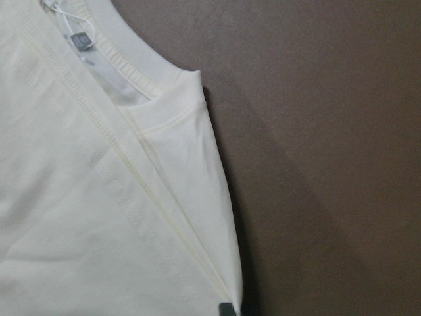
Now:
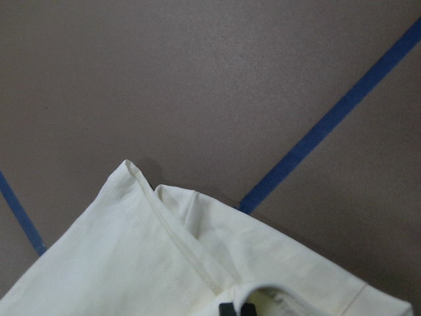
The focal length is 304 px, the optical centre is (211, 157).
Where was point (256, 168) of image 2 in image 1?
out of view
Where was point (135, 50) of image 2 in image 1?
out of view
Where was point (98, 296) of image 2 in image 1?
out of view
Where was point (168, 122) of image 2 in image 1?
out of view
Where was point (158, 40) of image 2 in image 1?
out of view
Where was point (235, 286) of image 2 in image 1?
out of view
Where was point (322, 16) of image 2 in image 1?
out of view
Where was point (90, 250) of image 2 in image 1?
out of view
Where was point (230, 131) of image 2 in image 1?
out of view
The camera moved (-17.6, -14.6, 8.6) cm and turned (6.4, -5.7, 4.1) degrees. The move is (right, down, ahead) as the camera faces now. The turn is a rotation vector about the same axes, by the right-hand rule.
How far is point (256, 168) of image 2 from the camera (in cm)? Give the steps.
In image 1: out of view, so can't triangulate
Depth by eye ≈ 20.0 cm
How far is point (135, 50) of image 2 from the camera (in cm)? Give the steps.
In image 1: out of view, so can't triangulate
Depth by eye ≈ 25.3 cm
